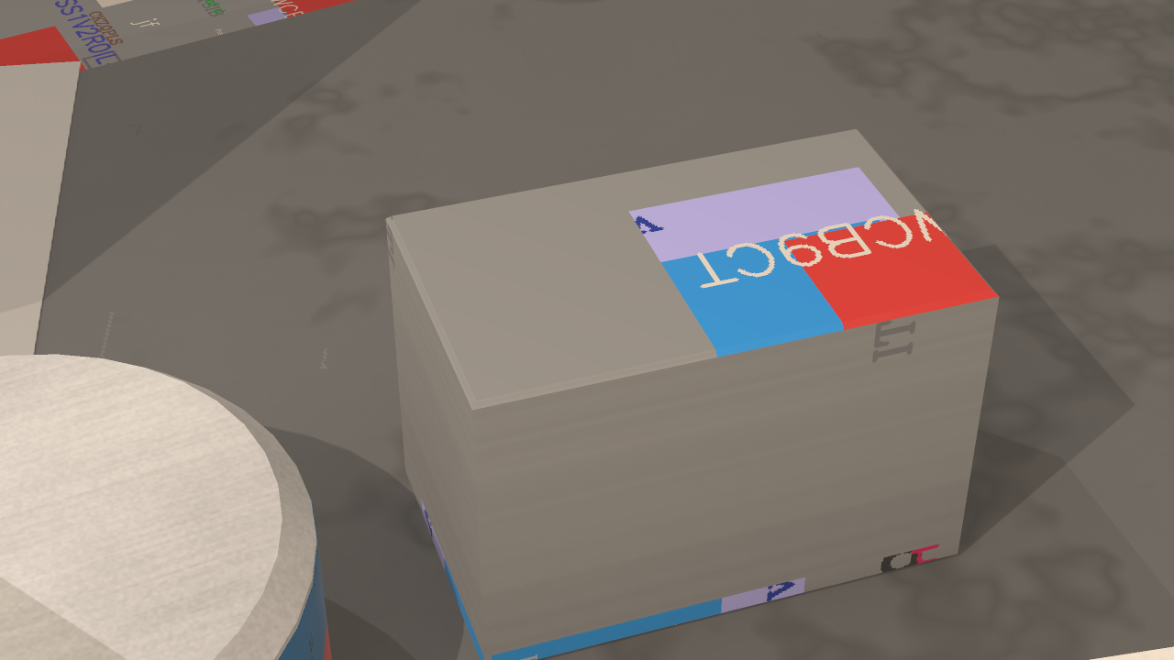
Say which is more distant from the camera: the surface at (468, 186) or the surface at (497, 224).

surface at (468, 186)

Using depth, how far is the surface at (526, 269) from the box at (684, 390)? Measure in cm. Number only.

2.9

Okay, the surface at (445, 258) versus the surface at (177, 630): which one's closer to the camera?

surface at (177, 630)

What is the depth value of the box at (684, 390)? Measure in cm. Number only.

25.4

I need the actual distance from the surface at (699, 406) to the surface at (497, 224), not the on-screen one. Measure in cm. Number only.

4.2

